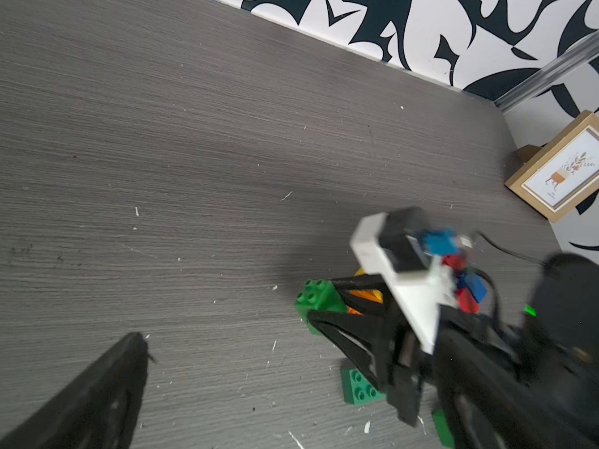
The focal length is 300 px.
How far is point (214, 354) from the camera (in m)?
0.306
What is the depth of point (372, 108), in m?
0.584
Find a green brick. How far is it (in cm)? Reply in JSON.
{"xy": [320, 297], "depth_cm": 28.1}
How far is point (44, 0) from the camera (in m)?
0.393
